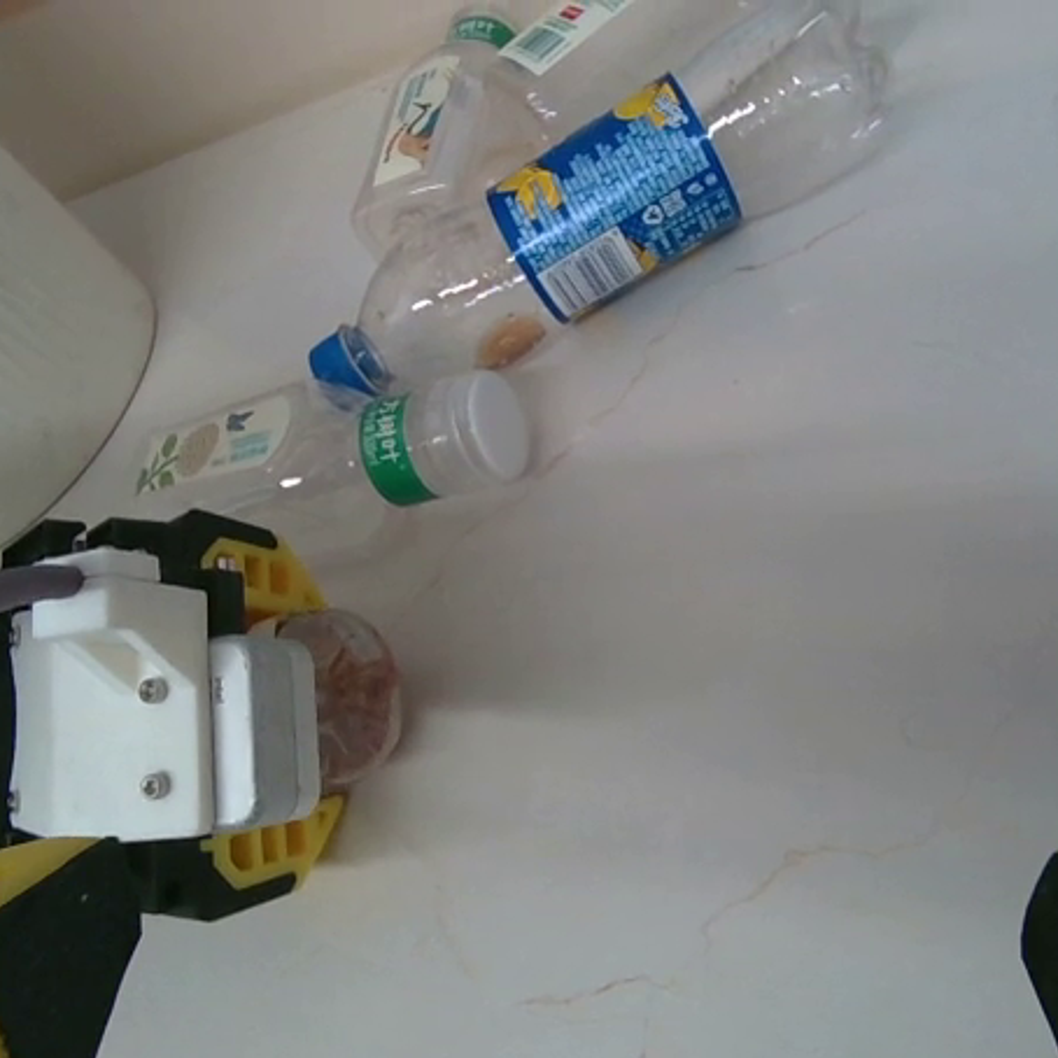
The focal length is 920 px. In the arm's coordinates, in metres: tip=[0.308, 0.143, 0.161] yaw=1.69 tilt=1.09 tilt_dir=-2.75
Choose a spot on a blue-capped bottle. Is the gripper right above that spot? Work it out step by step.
Blue-capped bottle: at (770, 115)
Spot straight below the gripper: (873, 1020)
Offset right in the image ≈ 0.019 m, after correcting for the viewing angle (in raw pixels, the point is left of the landing spot)
Offset up in the image ≈ 0.275 m
Image right, in the arm's axes = (cos(yaw), sin(yaw)) = (cos(1.69), sin(1.69)) = (-0.119, 0.993)
Image up, in the arm's axes = (-sin(yaw), cos(yaw)) = (-0.993, -0.119)
Move = offset right * image right + offset up * image up = 0.019 * (-0.119, 0.993) + 0.275 * (-0.993, -0.119) = (-0.275, -0.014) m
Target = tip + move = (0.308, 0.143) + (-0.275, -0.014) = (0.033, 0.129) m
Length of the move = sqrt((-0.275)^2 + (-0.014)^2) = 0.275 m
Lined up (within 0.02 m)? 0.275 >= 0.02, so no
